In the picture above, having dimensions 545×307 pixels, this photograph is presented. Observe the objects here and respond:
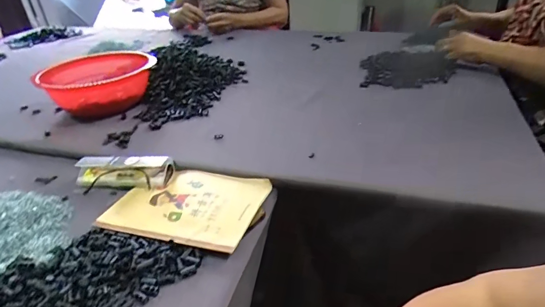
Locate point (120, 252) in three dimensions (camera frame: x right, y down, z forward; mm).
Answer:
(-183, 119, 435)

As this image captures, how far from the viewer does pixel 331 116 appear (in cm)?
83.0

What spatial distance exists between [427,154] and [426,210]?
20.09 inches

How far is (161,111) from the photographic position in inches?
29.90

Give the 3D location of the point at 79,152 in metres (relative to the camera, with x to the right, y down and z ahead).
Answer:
(-0.361, -0.002, 0.678)

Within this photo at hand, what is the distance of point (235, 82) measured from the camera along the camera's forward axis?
35.81 inches

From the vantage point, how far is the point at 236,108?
2.650 feet

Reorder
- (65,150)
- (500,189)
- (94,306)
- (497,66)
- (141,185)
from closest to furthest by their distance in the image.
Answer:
(94,306) < (141,185) < (65,150) < (497,66) < (500,189)

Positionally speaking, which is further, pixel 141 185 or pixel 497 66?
pixel 497 66

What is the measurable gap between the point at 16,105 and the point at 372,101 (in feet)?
2.81

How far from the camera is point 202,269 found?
0.42 metres

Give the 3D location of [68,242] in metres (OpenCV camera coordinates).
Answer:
(-0.265, 0.116, 0.470)

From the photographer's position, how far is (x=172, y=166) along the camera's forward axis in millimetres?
580

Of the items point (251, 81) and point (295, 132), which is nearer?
point (295, 132)

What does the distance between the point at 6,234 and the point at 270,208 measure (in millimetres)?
351

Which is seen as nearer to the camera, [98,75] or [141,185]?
[141,185]

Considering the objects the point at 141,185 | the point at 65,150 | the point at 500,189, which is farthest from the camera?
the point at 500,189

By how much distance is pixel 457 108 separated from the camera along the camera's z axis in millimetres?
854

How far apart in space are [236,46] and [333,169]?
65.6cm

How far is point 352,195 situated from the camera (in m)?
0.51

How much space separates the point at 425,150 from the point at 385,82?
21.1 cm

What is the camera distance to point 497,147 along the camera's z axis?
91.6 centimetres

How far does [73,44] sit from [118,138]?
106.5 centimetres
